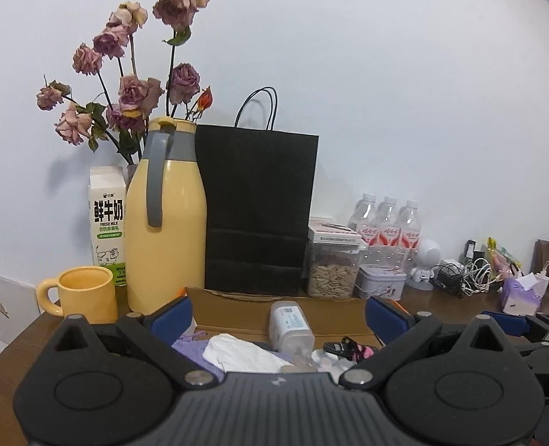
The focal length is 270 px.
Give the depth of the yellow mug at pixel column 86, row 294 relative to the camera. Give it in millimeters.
Looks like 294 mm.

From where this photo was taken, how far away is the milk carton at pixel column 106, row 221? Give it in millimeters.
The depth is 435 mm.

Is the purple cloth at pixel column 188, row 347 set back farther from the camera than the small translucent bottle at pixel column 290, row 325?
Nope.

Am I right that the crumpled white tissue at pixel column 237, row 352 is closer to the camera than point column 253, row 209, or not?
Yep.

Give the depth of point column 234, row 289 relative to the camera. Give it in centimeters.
Point column 234, row 289 sits about 53.7 cm away.

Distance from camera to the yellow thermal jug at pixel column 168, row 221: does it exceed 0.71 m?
Nope.

